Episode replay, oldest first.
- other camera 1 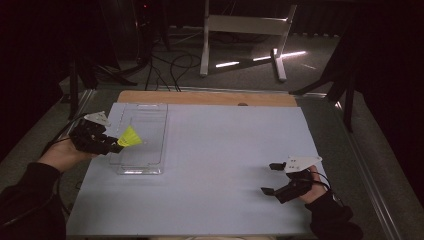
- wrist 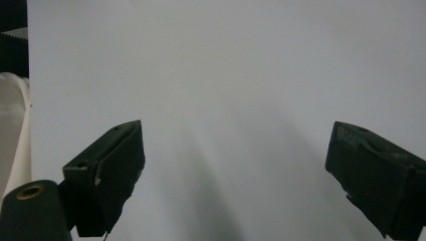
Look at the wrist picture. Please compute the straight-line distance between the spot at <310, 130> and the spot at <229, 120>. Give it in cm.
About 6.9 centimetres.

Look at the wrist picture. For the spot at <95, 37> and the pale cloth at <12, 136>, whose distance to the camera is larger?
The spot at <95, 37>, it's more distant.

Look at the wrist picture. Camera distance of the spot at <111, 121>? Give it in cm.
Somewhere near 20.4 centimetres.

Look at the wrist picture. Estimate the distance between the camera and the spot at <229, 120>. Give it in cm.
It's roughly 19.7 centimetres from the lens.

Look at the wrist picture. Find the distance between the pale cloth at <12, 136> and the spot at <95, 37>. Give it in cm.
The distance is about 14.6 centimetres.

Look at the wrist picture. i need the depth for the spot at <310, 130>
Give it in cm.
The depth is 18.6 centimetres.

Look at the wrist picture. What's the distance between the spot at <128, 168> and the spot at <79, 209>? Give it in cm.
Around 2.0 centimetres.

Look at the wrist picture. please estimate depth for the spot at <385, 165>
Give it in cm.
Roughly 6.6 centimetres from the viewpoint.

